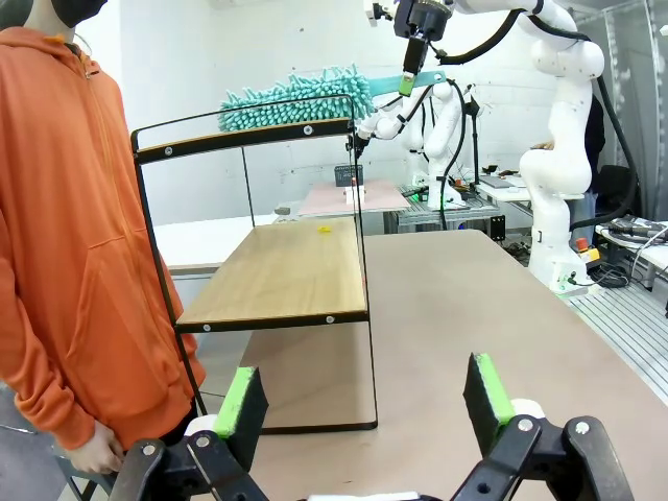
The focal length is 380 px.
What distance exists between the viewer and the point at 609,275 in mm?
969

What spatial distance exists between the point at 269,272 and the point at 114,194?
297 millimetres

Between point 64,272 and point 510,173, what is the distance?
3.141m

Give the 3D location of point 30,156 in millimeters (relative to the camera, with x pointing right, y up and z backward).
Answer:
(-381, 126, -353)

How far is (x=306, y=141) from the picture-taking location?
3.579 m

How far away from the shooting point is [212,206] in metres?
3.014

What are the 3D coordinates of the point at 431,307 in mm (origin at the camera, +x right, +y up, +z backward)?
(183, -96, -692)

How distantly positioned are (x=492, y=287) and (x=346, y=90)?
1.599 feet

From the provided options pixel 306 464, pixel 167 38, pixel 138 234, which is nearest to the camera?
pixel 306 464

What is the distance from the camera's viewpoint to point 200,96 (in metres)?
2.864

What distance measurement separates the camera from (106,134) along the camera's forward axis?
1.726 feet

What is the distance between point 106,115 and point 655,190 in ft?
13.579

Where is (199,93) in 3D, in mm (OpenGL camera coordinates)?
(-1128, 1367, -2841)

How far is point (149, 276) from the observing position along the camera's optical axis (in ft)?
2.021

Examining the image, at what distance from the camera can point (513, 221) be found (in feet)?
12.416

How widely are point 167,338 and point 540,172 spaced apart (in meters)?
0.982

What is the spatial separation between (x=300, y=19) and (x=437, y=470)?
12.624 feet

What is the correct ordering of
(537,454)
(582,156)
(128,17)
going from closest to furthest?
(537,454), (582,156), (128,17)

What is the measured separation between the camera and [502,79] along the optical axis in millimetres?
3354

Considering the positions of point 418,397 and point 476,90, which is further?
point 476,90

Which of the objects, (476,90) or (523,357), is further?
(476,90)

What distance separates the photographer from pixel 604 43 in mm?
2684

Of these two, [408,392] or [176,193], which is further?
[176,193]
